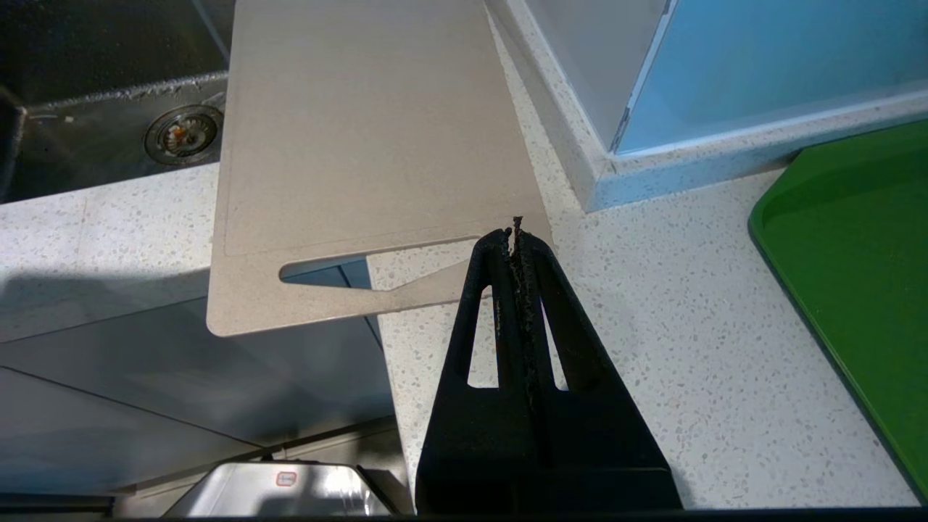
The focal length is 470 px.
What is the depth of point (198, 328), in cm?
43.6
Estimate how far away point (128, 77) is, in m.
0.726
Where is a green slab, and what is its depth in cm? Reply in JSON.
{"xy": [839, 216], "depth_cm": 35.9}
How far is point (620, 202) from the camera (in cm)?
35.8
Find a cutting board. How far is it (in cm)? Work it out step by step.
Pixel: (375, 165)
Edge pixels: (220, 167), (531, 167)
Span in pixels = 531 - 220 = 311 px
Physical span ≈ 25.2 cm
Depth = focal length * physical span / span in pixels = 470 * 25.2 / 311 = 38.1 cm
